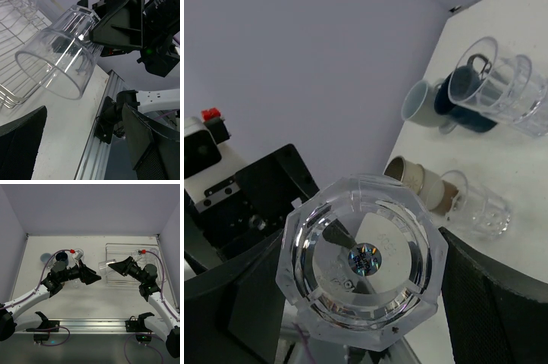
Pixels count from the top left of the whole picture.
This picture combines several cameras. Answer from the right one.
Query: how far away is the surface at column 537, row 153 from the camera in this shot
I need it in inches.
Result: Depth: 15.8 inches.
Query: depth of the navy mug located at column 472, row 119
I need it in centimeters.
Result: It's about 48.4 centimeters away.
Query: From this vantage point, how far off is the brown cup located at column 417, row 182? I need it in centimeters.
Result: It's 47.4 centimeters away.
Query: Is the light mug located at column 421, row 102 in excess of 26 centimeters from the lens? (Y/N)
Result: Y
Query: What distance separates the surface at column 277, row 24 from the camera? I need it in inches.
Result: Maybe 28.3 inches.
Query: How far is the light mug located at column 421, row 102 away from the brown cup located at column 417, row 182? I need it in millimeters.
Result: roughly 167 millimeters
